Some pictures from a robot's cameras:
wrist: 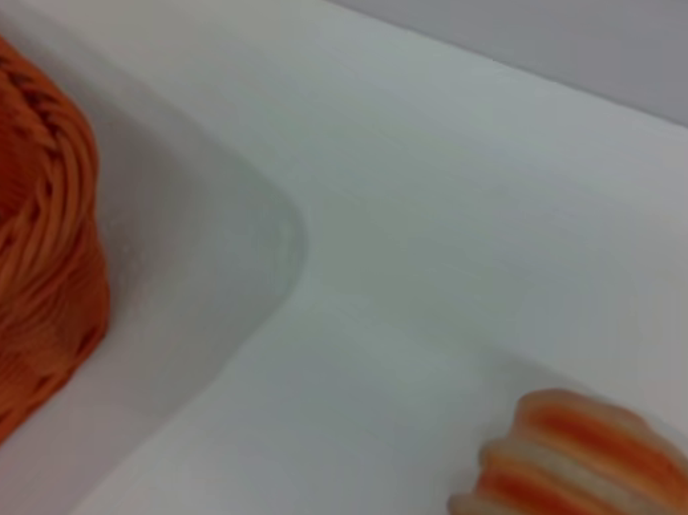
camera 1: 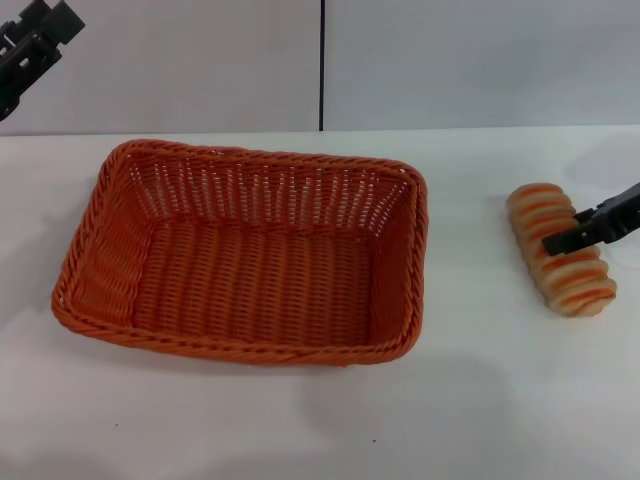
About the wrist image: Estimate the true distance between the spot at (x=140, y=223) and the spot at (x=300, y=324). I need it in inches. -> 3.4
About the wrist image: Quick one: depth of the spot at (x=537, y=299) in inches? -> 11.0
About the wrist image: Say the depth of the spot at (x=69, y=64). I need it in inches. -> 15.2
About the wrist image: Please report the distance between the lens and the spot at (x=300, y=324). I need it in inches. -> 11.5
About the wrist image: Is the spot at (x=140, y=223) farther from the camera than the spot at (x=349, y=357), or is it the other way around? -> spot at (x=140, y=223)
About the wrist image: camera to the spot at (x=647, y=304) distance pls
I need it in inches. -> 10.6
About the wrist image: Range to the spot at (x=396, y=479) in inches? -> 10.0
